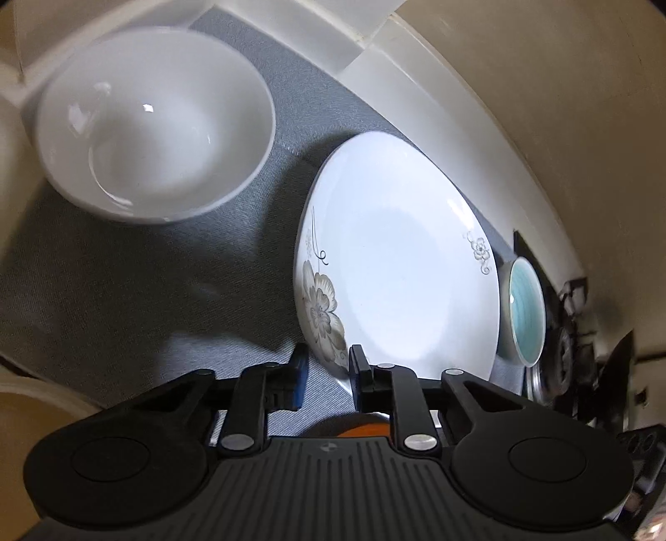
the grey mat at pixel 104,291 observed depth	132 millimeters.
the large white bowl at pixel 154,125 distance from viewpoint	156 millimeters.
the white plate at pixel 400,266 camera distance	255 millimeters.
additional distance the small teal bowl at pixel 527,308 beyond the spot at pixel 162,196	193 millimeters.
